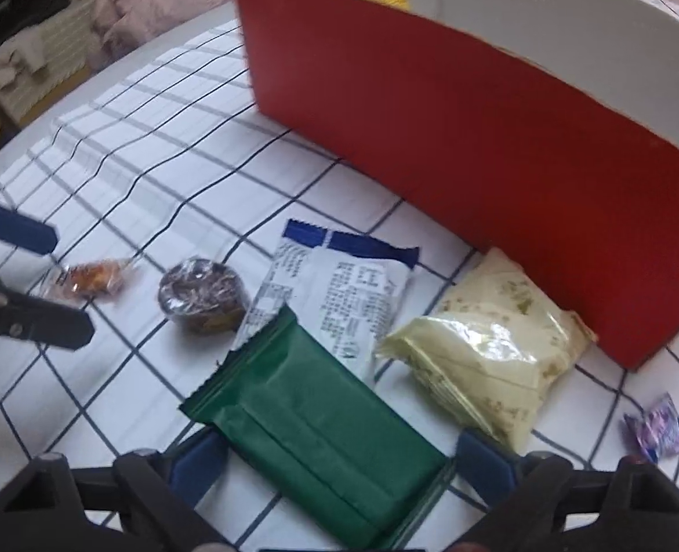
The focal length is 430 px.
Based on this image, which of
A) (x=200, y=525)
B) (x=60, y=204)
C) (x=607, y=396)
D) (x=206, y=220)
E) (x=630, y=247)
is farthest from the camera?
(x=60, y=204)

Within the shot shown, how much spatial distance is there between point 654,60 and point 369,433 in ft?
1.050

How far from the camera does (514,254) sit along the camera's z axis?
0.187 metres

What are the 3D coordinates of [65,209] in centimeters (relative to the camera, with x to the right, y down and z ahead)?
(-18.5, -5.1, 25.0)

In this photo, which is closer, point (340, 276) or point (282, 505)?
point (282, 505)

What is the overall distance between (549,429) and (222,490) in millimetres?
135

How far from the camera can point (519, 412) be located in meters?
0.135

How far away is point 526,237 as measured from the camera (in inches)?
6.85

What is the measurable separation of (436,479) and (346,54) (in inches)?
7.10

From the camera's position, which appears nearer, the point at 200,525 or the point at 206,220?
the point at 200,525

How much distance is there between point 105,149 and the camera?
0.933 ft

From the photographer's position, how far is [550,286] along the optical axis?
179 millimetres

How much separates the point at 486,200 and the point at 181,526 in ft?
0.554

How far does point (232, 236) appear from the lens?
22.1 cm

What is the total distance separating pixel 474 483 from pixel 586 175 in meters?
0.108

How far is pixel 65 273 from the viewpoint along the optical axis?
0.209 meters

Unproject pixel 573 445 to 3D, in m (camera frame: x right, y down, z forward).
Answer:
(0.097, 0.067, 0.150)

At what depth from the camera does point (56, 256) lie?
0.226 m

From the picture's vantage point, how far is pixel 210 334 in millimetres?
184

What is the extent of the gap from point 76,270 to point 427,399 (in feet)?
0.615

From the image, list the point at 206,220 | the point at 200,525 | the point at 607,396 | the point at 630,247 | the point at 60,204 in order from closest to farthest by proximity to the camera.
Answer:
1. the point at 200,525
2. the point at 630,247
3. the point at 607,396
4. the point at 206,220
5. the point at 60,204

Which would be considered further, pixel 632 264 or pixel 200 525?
pixel 632 264

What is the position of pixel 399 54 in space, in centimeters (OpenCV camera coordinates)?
(2.4, -9.1, 15.9)
